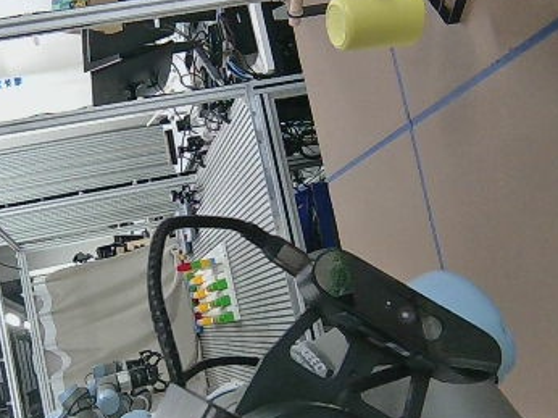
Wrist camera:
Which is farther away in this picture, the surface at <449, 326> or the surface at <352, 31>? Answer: the surface at <352, 31>
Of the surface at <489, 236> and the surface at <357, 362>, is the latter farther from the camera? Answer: no
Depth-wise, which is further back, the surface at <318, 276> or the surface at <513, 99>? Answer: the surface at <513, 99>
